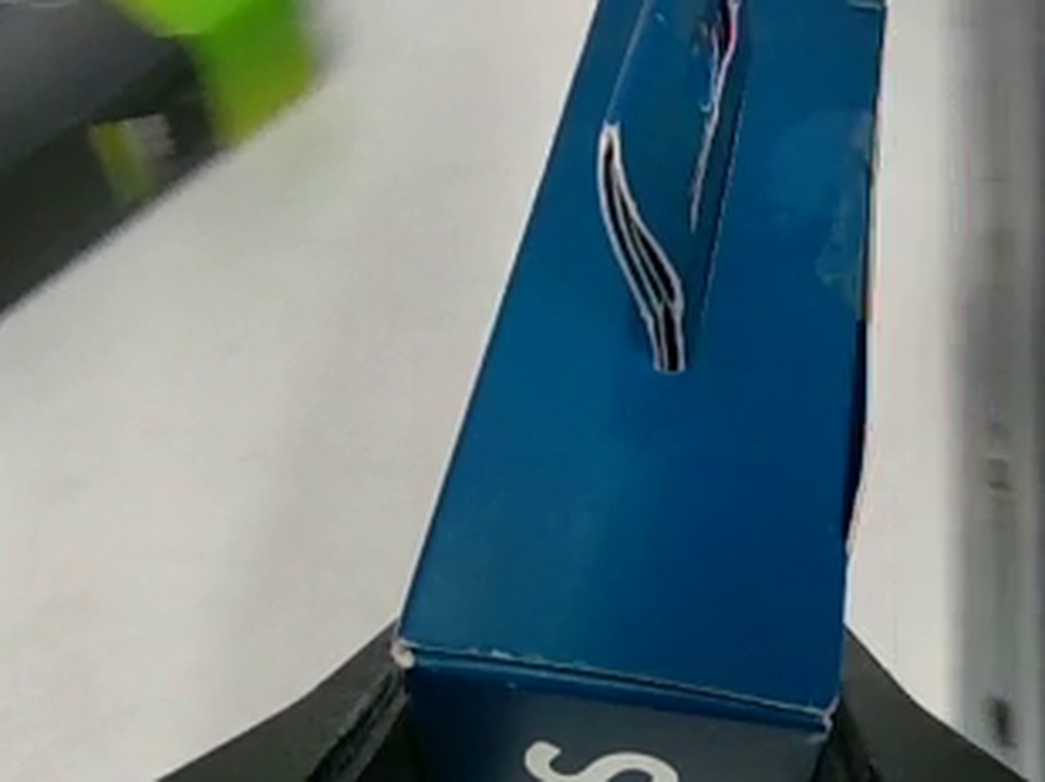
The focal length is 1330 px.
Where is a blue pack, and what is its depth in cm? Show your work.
Position in the image: (625, 618)
Edges: (455, 453), (843, 569)
Size in the image = √((843 - 455)² + (569 - 453)²) = 405 px
Actual size ≈ 3.3 cm
Distance from the camera = focal length · actual size / size in the image = 1330 · 3.3 / 405 = 10.8 cm
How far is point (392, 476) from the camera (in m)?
0.409
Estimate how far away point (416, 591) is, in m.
0.103
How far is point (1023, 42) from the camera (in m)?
0.527
